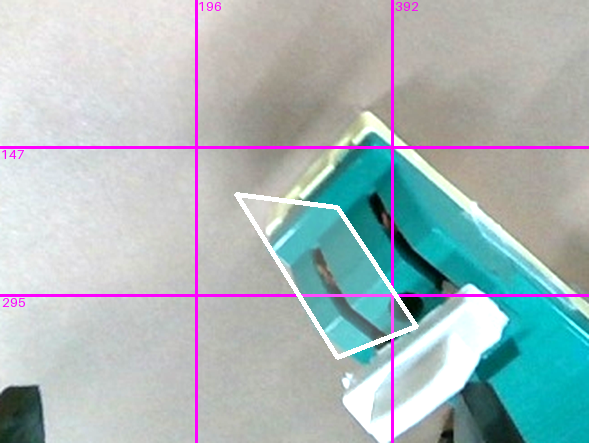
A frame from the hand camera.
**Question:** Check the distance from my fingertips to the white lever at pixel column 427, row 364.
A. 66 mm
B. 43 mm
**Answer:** B.

